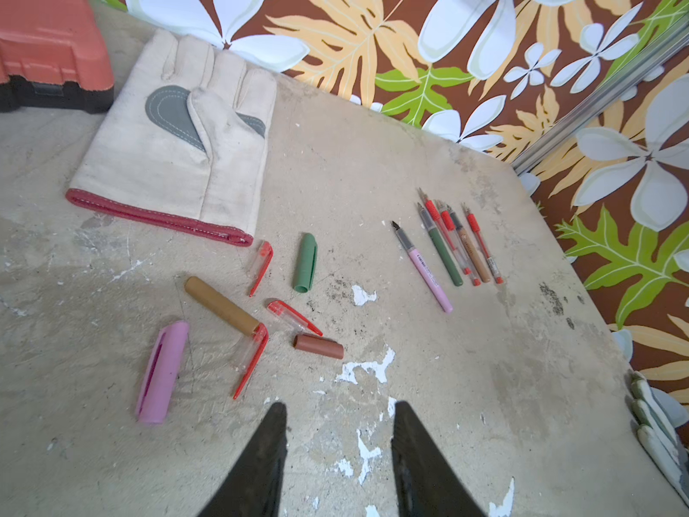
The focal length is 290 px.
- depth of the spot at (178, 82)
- 28.9 cm, roughly.
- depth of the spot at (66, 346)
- 16.8 cm, roughly.
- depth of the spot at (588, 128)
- 66.2 cm, roughly.
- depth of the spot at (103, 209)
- 20.9 cm, roughly.
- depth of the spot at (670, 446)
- 43.4 cm, roughly.
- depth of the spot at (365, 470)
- 21.9 cm, roughly.
